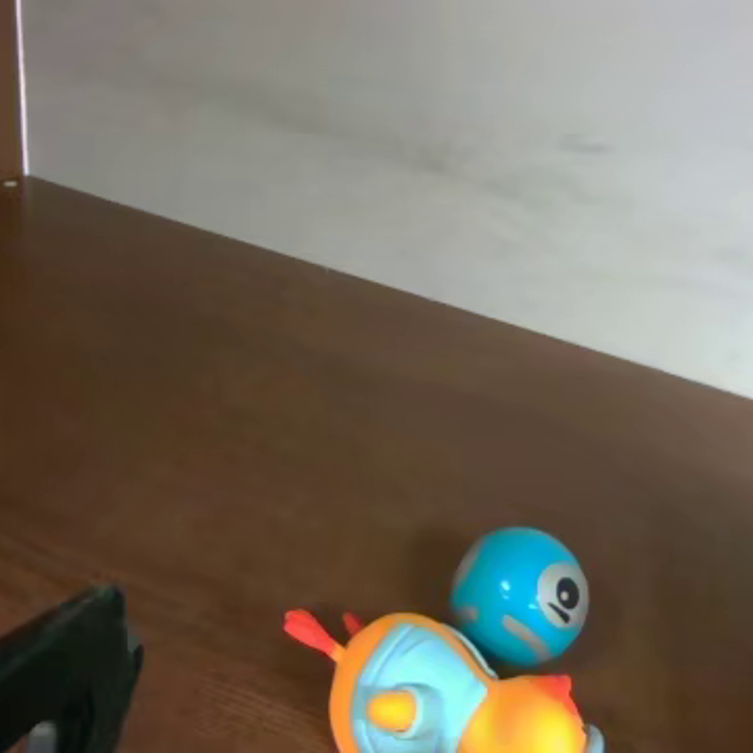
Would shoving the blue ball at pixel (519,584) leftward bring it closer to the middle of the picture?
Yes
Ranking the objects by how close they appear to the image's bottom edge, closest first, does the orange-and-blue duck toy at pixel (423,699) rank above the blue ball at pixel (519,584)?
Yes
